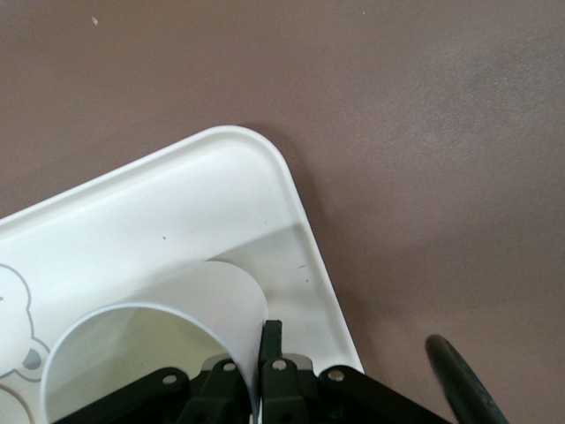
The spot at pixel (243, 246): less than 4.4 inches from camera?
No

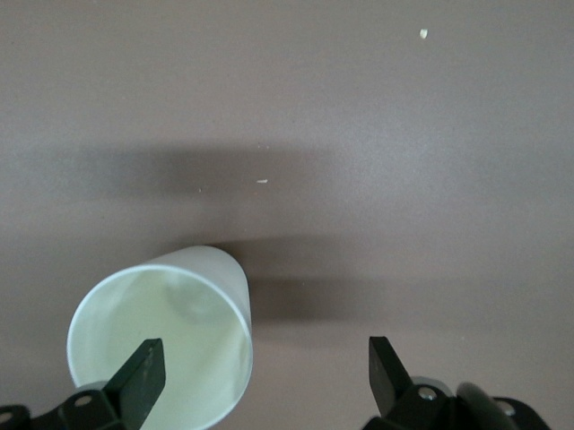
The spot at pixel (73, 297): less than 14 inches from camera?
Yes

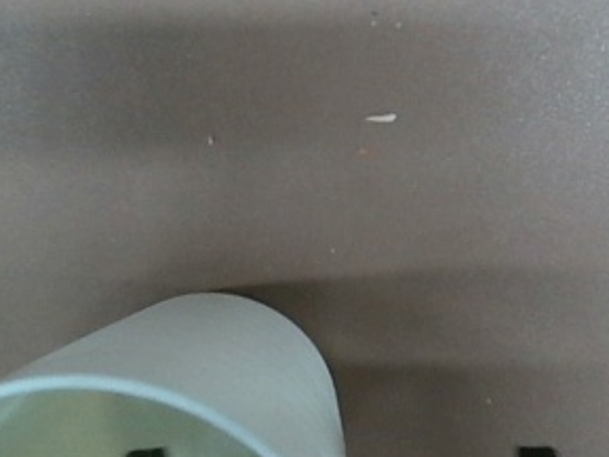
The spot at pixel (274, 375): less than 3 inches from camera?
No

